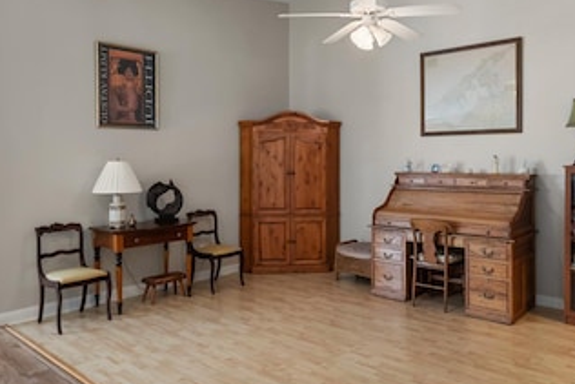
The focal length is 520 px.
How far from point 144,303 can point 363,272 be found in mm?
2178

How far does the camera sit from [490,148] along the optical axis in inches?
187

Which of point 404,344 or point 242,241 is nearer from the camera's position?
point 404,344

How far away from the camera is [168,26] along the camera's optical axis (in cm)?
564

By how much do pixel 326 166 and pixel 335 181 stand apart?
0.23m

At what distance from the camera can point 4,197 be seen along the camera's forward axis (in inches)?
190

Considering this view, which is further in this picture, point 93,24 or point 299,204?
point 299,204

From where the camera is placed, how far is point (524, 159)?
4.52 metres

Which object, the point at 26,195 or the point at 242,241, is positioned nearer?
the point at 26,195

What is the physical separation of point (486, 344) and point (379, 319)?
3.15 feet

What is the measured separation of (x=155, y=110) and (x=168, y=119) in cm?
17

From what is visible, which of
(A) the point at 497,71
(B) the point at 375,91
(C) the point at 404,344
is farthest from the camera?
(B) the point at 375,91

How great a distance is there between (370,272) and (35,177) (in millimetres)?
3283

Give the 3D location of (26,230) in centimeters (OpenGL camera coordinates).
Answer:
(-230, -32, -496)

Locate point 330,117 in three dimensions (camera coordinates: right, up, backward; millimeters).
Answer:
(544, 922, -6287)

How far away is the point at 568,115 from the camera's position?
418cm

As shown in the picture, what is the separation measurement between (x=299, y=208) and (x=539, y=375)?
11.1 feet

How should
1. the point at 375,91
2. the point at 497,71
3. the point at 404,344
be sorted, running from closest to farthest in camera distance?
1. the point at 404,344
2. the point at 497,71
3. the point at 375,91

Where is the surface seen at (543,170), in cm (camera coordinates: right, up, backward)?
(228, 20, -440)

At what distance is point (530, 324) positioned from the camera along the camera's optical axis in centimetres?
410

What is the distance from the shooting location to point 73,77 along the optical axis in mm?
5091

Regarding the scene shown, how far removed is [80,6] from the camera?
5.09 meters

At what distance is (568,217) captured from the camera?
3941mm
